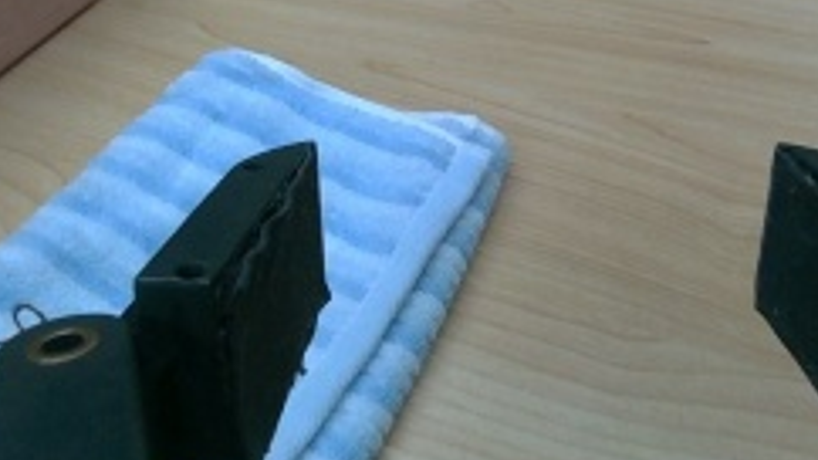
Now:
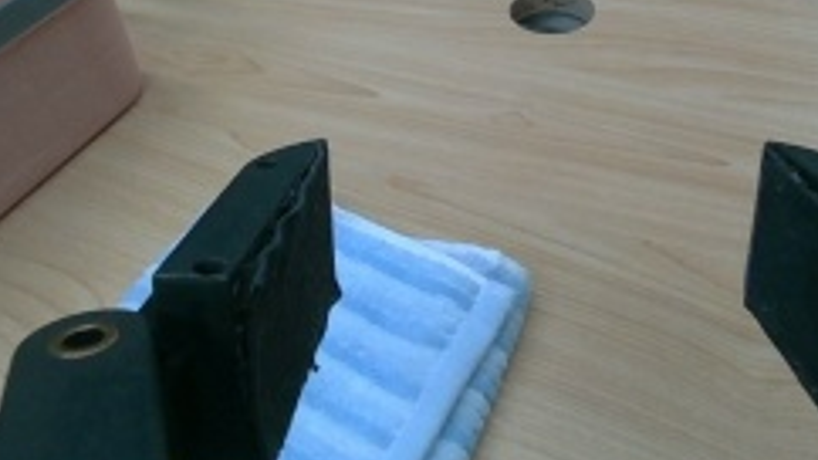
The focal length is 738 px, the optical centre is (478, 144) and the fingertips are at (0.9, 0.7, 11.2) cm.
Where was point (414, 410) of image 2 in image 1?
[387, 264]
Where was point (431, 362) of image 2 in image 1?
[405, 218]
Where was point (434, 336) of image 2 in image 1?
[409, 194]
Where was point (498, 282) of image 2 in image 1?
[475, 144]
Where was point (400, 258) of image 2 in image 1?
[374, 124]
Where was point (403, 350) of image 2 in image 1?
[377, 210]
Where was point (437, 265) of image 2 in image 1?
[412, 129]
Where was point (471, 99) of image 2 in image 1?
out of view
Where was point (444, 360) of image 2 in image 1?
[419, 216]
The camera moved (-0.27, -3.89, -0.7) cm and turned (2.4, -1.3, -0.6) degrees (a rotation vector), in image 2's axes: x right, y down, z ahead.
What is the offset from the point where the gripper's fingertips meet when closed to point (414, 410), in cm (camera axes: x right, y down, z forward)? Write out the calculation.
Same point in image 1: (387, 264)
Lens distortion: small
With the camera's turn undone = (387, 264) rotated by (-2.4, 1.3, 0.6) degrees = (402, 295)
Shift in y = 295 − 410 = -115 px
Pixels from centre = 295 − 144 = 151 px
Depth = (focal length × move down − pixels from centre × move ahead) ÷ shift = (738 × (-3.89) − 151 × (-0.7)) ÷ (-115) = (-2870.82 − (-105.7)) ÷ (-115) = -2765.12 ÷ (-115) = 24.0 cm
Right of the camera = (x − centre x) × depth ÷ focal length = (414 − 478) × 24.0 ÷ 738 = -2.1 cm
Down from the camera = (y − centre y) × depth ÷ focal length = (410 − 144) × 24.0 ÷ 738 = 8.7 cm
From the fingertips = (right, down, depth) − fingertips = (-2.1, 8.7, 24.0) − (0.9, 0.7, 11.2) = (-3.0, 8.0, 12.8) cm
Would closing now pinch that exact spot? no
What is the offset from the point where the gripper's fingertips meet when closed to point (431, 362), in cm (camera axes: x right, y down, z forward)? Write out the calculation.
Same point in image 1: (405, 218)
Lens distortion: small
With the camera's turn undone = (405, 218) rotated by (-2.4, 1.3, 0.6) degrees = (421, 249)
Shift in y = 249 − 362 = -113 px
Pixels from centre = 249 − 144 = 105 px
Depth = (focal length × move down − pixels from centre × move ahead) ÷ shift = (738 × (-3.89) − 105 × (-0.7)) ÷ (-113) = (-2870.82 − (-73.5)) ÷ (-113) = -2797.32 ÷ (-113) = 24.8 cm
Right of the camera = (x − centre x) × depth ÷ focal length = (431 − 478) × 24.8 ÷ 738 = -1.6 cm
Down from the camera = (y − centre y) × depth ÷ focal length = (362 − 144) × 24.8 ÷ 738 = 7.3 cm
From the fingertips = (right, down, depth) − fingertips = (-1.6, 7.3, 24.8) − (0.9, 0.7, 11.2) = (-2.5, 6.6, 13.6) cm
Would closing now pinch that exact spot? no
